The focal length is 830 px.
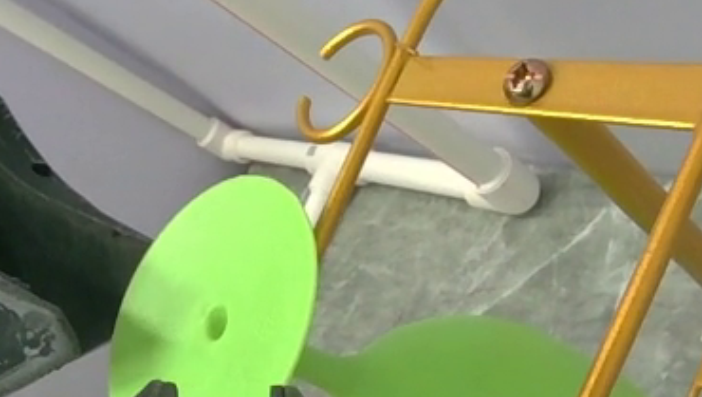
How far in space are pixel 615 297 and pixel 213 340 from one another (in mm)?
379

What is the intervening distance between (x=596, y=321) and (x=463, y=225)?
0.139m

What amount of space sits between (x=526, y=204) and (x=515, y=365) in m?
0.345

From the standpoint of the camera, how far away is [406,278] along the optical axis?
0.640m

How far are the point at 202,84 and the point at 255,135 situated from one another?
77 mm

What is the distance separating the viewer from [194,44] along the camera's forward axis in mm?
703

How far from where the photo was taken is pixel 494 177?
0.561 meters

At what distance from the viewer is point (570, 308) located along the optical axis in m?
0.536

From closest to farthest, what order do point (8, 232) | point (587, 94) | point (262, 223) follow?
point (587, 94) → point (262, 223) → point (8, 232)

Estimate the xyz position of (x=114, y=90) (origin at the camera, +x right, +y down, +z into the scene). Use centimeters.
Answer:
(-22.8, -10.3, 78.6)

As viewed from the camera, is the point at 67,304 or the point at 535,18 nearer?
the point at 67,304

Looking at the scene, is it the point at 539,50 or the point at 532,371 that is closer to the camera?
the point at 532,371

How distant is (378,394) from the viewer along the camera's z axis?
0.225 m

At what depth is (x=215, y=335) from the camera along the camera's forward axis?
19.6 cm

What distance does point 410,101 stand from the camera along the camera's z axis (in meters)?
0.193

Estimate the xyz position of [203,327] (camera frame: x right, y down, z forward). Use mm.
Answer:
(-36, 31, 197)

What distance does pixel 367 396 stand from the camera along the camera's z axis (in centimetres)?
22.4

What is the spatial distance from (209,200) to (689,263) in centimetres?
12.7

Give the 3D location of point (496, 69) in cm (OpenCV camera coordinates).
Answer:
(2.9, -2.6, 18.0)

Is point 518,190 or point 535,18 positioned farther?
point 518,190

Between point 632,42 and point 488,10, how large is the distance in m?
0.075

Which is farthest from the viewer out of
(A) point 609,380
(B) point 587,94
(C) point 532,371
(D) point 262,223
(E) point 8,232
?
(E) point 8,232

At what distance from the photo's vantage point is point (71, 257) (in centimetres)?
25.6
